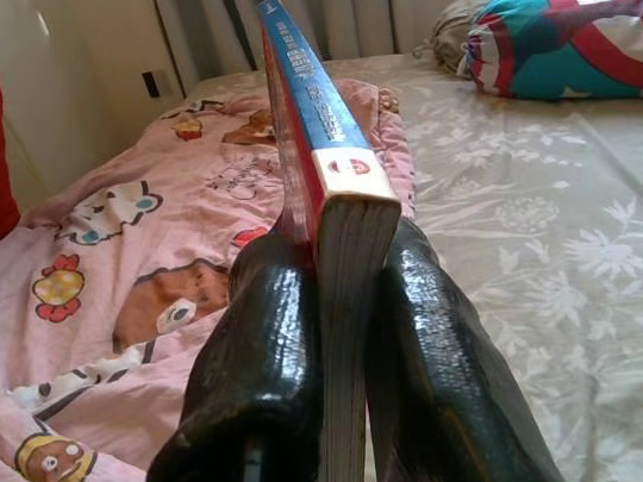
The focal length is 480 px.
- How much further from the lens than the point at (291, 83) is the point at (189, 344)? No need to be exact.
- Roughly 414 mm
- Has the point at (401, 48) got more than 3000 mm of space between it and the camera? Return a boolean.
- False
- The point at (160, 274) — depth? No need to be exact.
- Roughly 644 mm
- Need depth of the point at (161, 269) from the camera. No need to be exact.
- Roughly 653 mm
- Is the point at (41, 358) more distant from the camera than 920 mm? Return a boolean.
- False
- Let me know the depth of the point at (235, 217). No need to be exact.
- Roughly 731 mm
